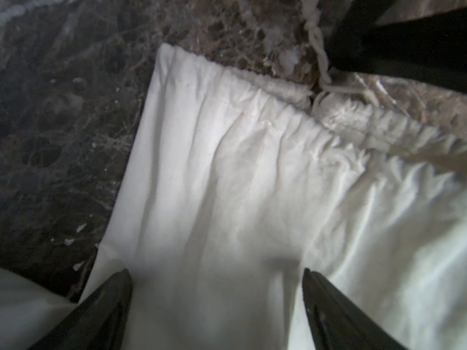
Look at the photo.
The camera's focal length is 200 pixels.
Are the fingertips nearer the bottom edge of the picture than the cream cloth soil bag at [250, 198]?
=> Yes.
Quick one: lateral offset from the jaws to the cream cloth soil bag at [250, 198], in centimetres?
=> Right by 1.7cm.
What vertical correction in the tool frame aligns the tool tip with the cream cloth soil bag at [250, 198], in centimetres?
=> Up by 3.2cm.
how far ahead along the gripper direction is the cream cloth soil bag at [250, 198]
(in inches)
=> About 0.7in.
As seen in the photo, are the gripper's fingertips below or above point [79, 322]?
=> Above.
